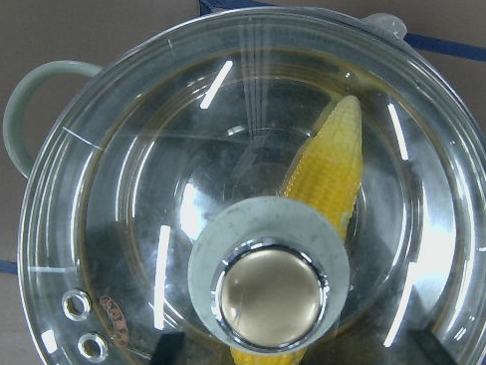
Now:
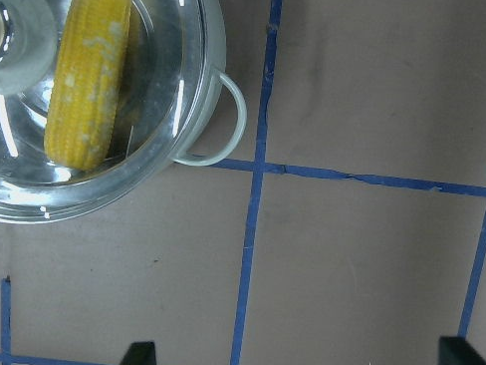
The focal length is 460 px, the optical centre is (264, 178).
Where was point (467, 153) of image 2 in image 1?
out of view
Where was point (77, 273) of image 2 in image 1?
out of view
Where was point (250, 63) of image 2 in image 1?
hidden
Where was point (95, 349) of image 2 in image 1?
out of view
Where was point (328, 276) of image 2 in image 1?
out of view
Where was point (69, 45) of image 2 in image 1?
hidden
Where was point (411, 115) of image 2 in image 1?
out of view
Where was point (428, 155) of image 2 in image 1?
out of view
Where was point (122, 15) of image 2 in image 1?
[353, 201]
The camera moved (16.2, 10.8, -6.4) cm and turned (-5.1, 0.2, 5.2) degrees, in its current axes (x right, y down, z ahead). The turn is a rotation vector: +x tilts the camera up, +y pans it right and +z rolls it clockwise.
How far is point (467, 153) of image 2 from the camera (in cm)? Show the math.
In image 1: out of view, so can't triangulate
Depth ~ 45.0 cm
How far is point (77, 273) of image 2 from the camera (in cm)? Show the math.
In image 1: out of view, so can't triangulate
Depth ~ 47.3 cm
